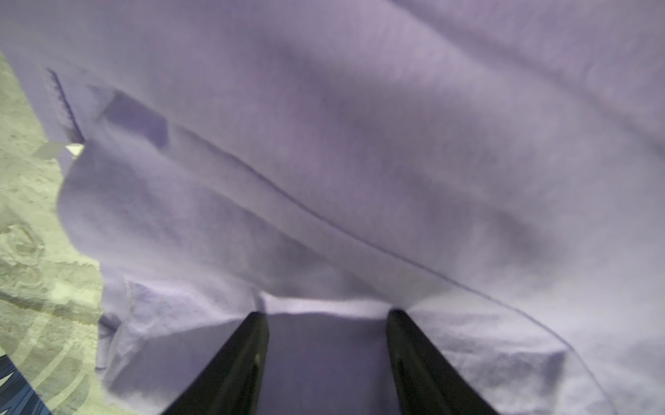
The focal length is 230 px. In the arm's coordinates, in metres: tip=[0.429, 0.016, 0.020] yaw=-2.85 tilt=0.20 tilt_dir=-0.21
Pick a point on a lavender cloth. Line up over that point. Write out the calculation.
Lavender cloth: pixel (423, 101)
Spot straight below the gripper: (331, 308)
Offset right in the picture ≈ 0.028 m
Offset up in the picture ≈ 0.082 m
Picture right, in the arm's axes = (cos(yaw), sin(yaw)) = (cos(-2.85), sin(-2.85)) = (-0.958, -0.287)
Picture up, in the arm's axes = (-sin(yaw), cos(yaw)) = (0.287, -0.958)
Move = offset right × picture right + offset up × picture up = 0.028 × (-0.958, -0.287) + 0.082 × (0.287, -0.958) = (-0.003, -0.087) m
Target = tip + move = (0.429, 0.016) + (-0.003, -0.087) = (0.426, -0.071) m
Distance to move = √((-0.003)² + (-0.087)²) = 0.087 m
Lined up before moving (within 0.02 m)? 0.087 ≥ 0.02, so no
